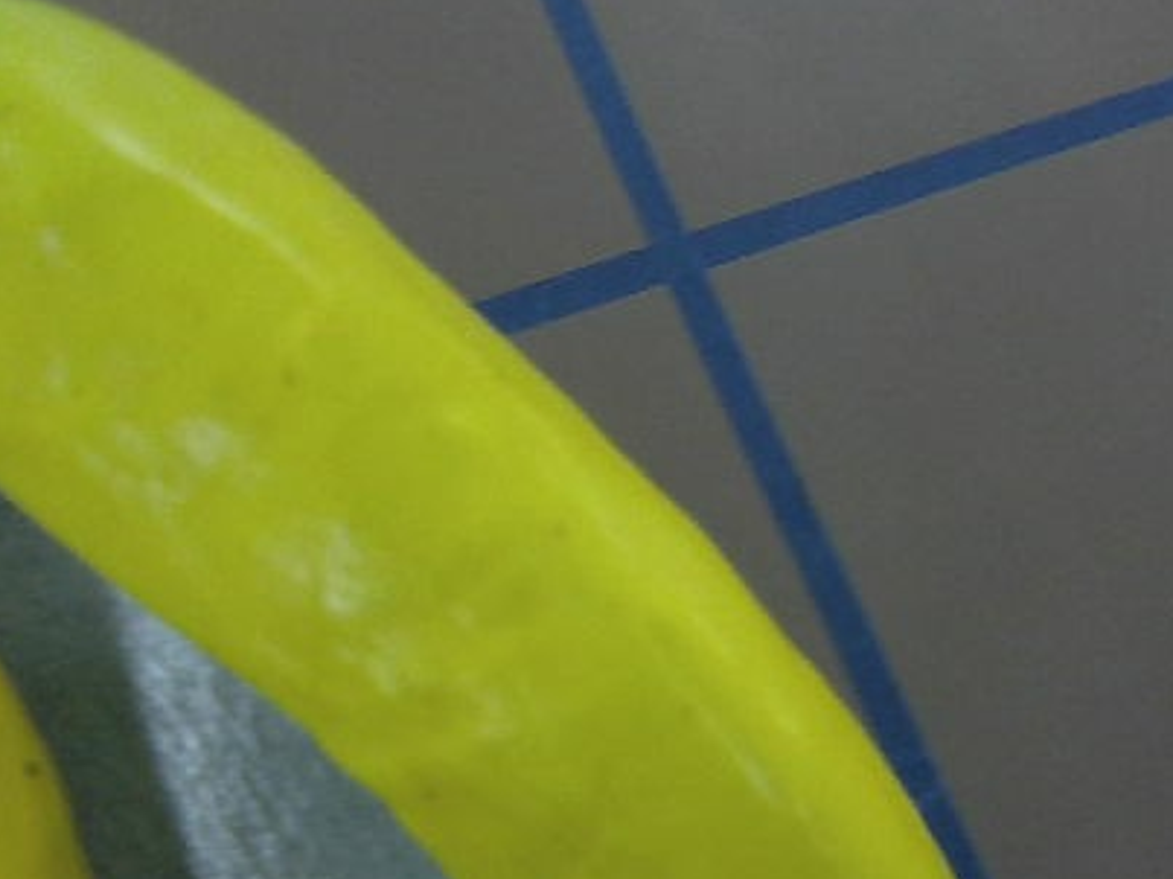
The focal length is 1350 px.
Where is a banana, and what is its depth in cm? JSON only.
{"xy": [106, 277], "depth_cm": 12.1}
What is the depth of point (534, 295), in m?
0.313
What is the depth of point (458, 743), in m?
0.133
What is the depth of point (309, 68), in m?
0.318
